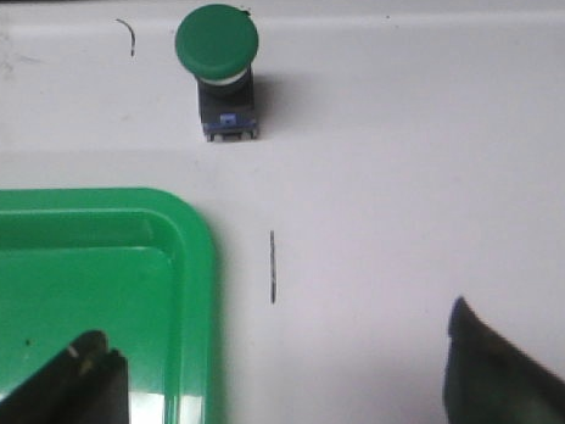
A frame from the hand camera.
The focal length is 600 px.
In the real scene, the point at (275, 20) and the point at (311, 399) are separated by 8.7 in, point to point.
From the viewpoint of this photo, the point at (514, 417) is 3.4 in away.
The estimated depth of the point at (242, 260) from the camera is 12.4 in.
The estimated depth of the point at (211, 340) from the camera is 11.0 in.
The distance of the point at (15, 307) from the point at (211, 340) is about 4.2 in.
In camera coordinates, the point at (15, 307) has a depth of 12.0 in.
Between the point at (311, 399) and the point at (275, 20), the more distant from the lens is the point at (275, 20).
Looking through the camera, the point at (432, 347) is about 12.0 in away.
